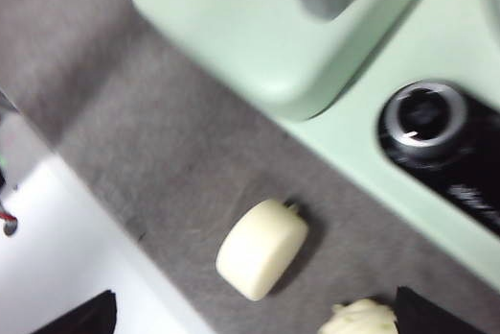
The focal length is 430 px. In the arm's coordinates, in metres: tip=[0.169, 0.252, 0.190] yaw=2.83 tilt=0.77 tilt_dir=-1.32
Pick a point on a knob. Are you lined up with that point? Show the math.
Knob: at (425, 114)
Going straight down, the gripper lands at: (371, 310)
Gap right in the image: about 0.044 m
Gap up in the image: about 0.090 m
Image right, in the arm's axes = (cos(yaw), sin(yaw)) = (cos(2.83), sin(2.83)) = (-0.952, 0.307)
Image up, in the arm's axes = (-sin(yaw), cos(yaw)) = (-0.307, -0.952)
Move = gap right * image right + gap up * image up = 0.044 * (-0.952, 0.307) + 0.090 * (-0.307, -0.952) = (-0.070, -0.072) m
New position = tip + move = (0.169, 0.252) + (-0.070, -0.072) = (0.099, 0.180) m
Length of the move = sqrt((-0.070)^2 + (-0.072)^2) = 0.100 m
Lined up (within 0.02 m)? 0.100 >= 0.02, so no
